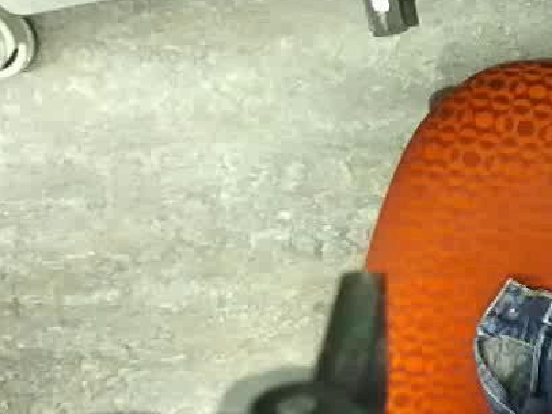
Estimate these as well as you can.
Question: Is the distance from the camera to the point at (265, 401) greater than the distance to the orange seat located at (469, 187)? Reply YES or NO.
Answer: NO

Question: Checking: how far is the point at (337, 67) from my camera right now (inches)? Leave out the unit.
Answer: 49.3

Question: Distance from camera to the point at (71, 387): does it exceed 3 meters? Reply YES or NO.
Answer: NO

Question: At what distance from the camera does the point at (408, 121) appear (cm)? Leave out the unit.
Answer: 125.5

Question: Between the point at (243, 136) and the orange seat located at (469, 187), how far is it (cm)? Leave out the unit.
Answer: 62.8

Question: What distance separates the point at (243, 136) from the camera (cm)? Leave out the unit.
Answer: 129.0

